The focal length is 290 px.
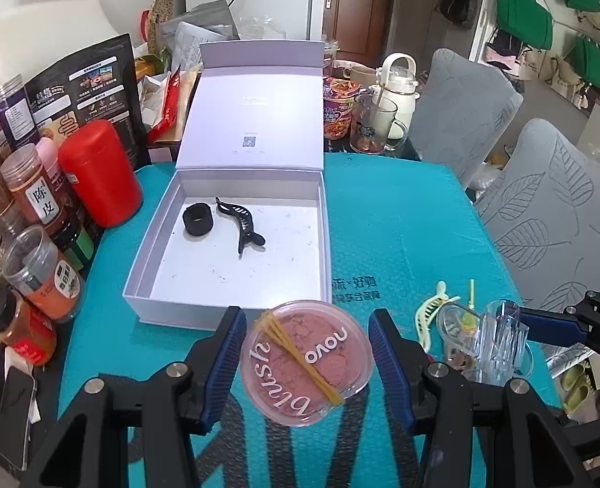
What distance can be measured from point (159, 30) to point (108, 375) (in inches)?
28.31

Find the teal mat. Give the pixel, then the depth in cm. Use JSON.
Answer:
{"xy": [400, 220], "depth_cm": 42.9}

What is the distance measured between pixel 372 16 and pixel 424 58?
1.227 m

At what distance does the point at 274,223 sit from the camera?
413 millimetres

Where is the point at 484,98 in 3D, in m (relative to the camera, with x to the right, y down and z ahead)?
(0.502, -0.392, 0.602)

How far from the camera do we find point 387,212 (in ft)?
1.436

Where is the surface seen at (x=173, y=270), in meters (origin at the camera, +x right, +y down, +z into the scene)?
(-0.164, 0.035, 0.351)

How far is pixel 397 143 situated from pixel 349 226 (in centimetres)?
22.5

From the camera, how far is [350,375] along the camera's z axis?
108 mm

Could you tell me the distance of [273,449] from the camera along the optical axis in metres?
0.227

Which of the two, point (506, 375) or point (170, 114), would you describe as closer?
point (506, 375)

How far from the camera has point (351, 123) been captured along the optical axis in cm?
53.0

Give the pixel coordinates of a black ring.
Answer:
(197,220)

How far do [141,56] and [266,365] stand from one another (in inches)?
28.26

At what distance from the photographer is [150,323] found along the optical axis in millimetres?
302

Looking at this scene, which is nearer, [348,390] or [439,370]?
[439,370]

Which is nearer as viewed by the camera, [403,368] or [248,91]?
[403,368]

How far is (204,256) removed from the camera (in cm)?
36.9

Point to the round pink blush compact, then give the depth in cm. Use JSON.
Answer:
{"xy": [305, 363], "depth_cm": 10.4}

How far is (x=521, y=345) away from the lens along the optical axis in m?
0.104
